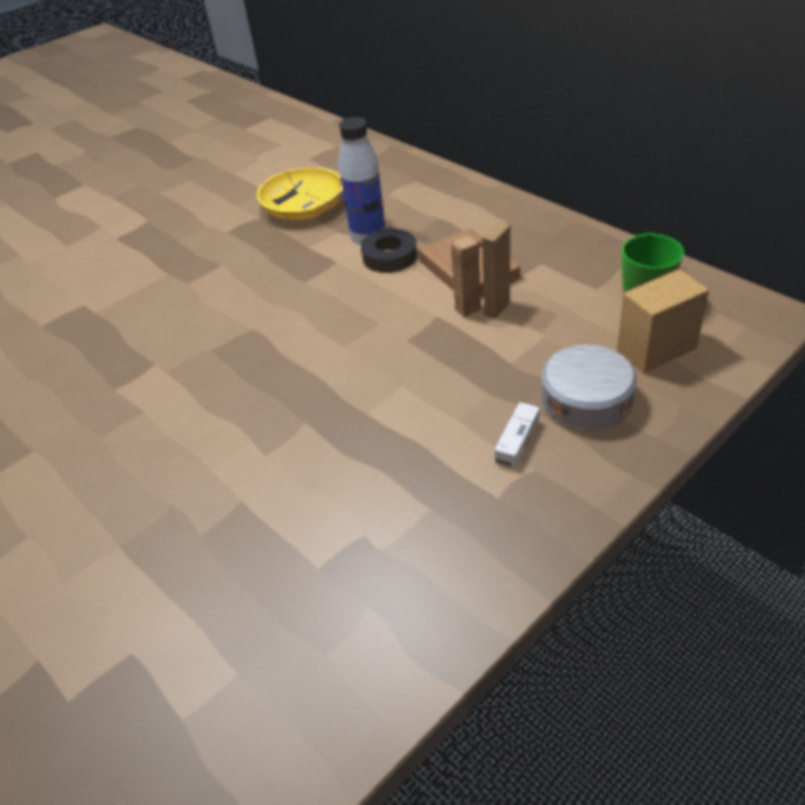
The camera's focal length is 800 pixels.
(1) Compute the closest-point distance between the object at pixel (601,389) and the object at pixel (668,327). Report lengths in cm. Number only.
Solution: 2.3
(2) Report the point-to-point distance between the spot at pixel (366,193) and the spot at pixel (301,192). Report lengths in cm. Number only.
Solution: 17.4
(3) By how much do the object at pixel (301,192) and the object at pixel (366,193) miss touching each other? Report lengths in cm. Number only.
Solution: 3.6
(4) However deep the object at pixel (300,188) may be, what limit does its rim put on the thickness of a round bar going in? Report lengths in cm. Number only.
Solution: 10.5
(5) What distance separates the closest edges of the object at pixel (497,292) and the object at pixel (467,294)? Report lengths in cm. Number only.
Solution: 0.7
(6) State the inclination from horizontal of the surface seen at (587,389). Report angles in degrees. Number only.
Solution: 0
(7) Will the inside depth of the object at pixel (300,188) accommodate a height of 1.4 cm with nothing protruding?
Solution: Yes.
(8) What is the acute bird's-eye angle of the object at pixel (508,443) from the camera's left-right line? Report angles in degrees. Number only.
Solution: 64
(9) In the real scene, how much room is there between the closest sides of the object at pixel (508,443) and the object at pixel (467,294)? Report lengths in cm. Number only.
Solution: 15.7
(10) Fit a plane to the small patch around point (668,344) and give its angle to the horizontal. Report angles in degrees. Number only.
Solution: 90
